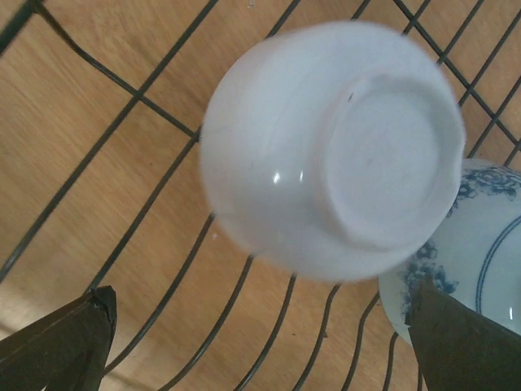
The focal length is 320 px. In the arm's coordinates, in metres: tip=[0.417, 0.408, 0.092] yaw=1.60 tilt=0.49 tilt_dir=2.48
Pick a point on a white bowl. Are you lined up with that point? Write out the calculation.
White bowl: pixel (334, 134)
Where the gripper would land: (216, 249)
Gap right in the image ~ 0.023 m
Gap up in the image ~ 0.051 m
Image right, in the arm's axes = (cos(yaw), sin(yaw)) = (cos(1.60), sin(1.60)) = (-0.029, 1.000)
Image up, in the arm's axes = (-sin(yaw), cos(yaw)) = (-1.000, -0.029)
Move = gap right * image right + gap up * image up = 0.023 * (-0.029, 1.000) + 0.051 * (-1.000, -0.029) = (-0.052, 0.022) m
Goal = tip + move = (0.417, 0.408) + (-0.052, 0.022) = (0.365, 0.430) m
Distance to move = sqrt((-0.052)**2 + 0.022**2) = 0.056 m
Lined up (within 0.02 m)? 0.056 >= 0.02, so no
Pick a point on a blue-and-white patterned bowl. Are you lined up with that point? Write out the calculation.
Blue-and-white patterned bowl: pixel (470, 257)
Where the gripper would land: (216, 249)
Gap right in the image ~ 0.108 m
Gap up in the image ~ 0.001 m
Image right, in the arm's axes = (cos(yaw), sin(yaw)) = (cos(1.60), sin(1.60)) = (-0.029, 1.000)
Image up, in the arm's axes = (-sin(yaw), cos(yaw)) = (-1.000, -0.029)
Move = gap right * image right + gap up * image up = 0.108 * (-0.029, 1.000) + 0.001 * (-1.000, -0.029) = (-0.004, 0.108) m
Goal = tip + move = (0.417, 0.408) + (-0.004, 0.108) = (0.413, 0.516) m
Distance to move = sqrt((-0.004)**2 + 0.108**2) = 0.108 m
Lined up (within 0.02 m)? 0.108 >= 0.02, so no
